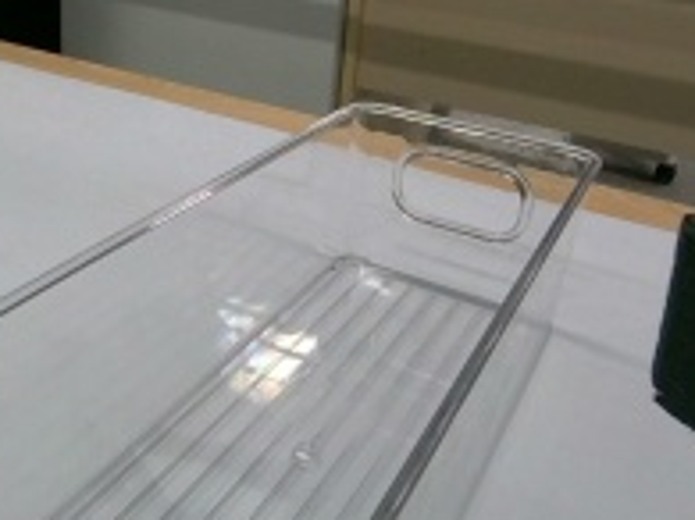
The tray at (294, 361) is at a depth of 0.282 metres.
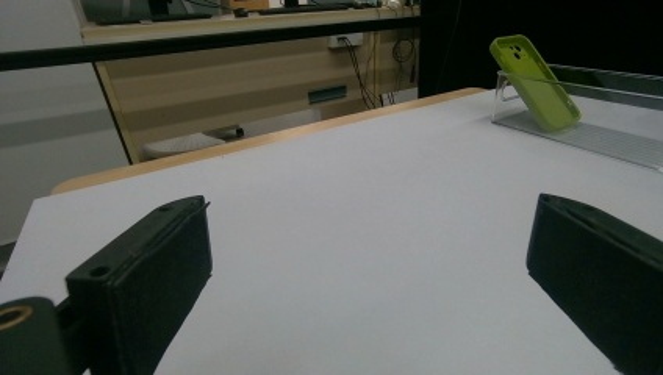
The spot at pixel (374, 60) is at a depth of 1.677 metres.
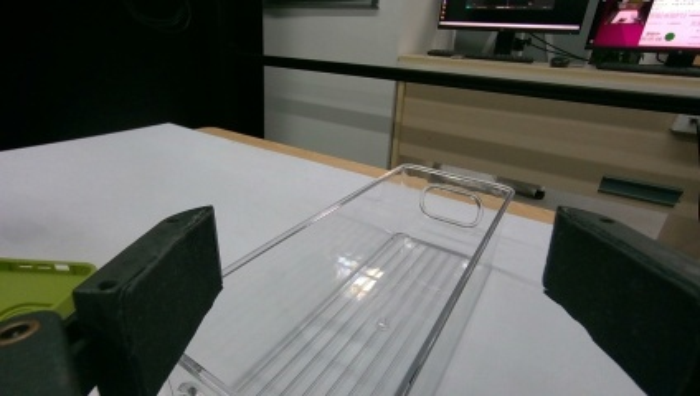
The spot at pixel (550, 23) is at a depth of 1.467 metres.
